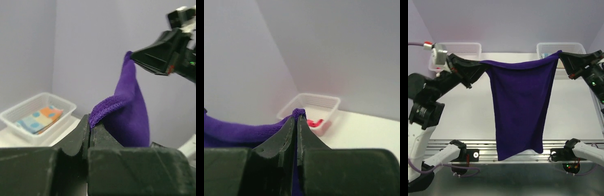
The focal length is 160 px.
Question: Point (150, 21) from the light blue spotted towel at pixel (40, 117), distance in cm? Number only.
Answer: 75

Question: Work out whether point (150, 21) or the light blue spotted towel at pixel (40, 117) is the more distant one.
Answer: light blue spotted towel at pixel (40, 117)

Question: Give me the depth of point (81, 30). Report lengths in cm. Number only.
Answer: 87

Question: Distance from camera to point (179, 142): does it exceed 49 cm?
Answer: yep

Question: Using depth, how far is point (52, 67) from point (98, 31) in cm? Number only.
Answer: 39

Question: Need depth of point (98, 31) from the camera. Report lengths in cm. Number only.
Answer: 83

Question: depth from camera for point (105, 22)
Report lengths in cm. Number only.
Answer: 80

